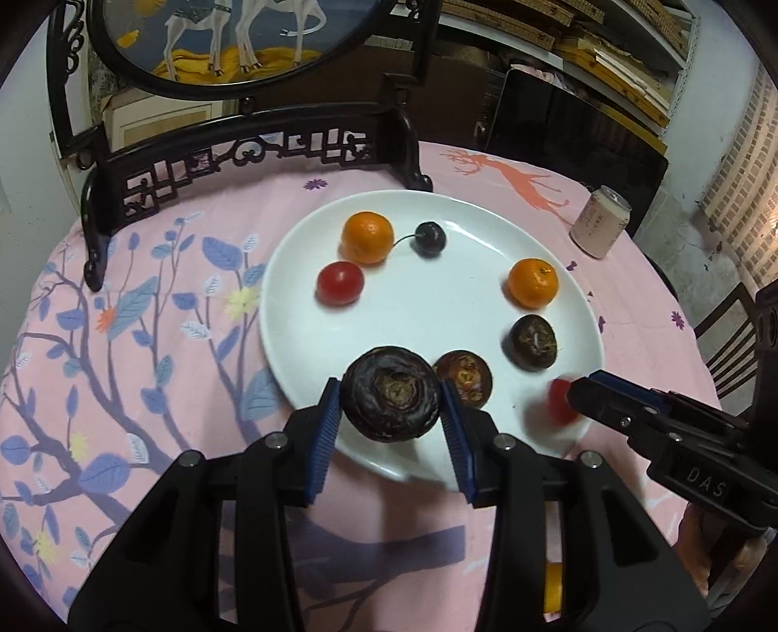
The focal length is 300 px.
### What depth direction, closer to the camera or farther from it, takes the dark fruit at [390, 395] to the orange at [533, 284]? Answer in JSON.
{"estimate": "farther"}

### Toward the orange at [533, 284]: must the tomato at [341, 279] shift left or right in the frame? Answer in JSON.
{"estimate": "right"}

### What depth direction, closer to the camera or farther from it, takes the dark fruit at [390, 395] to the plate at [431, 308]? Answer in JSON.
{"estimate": "farther"}

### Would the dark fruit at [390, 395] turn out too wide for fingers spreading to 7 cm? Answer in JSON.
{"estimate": false}

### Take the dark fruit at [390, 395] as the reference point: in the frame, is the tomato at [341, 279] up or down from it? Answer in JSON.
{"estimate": "up"}

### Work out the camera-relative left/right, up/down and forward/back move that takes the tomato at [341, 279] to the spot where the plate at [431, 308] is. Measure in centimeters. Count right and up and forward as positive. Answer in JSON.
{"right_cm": 6.2, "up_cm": -1.9, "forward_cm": 3.1}

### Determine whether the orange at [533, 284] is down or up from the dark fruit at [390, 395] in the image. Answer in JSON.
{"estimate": "up"}

